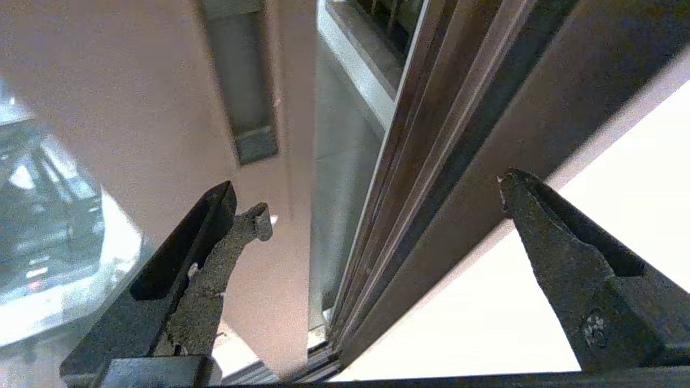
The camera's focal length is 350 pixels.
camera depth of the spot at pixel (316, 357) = 41 inches.
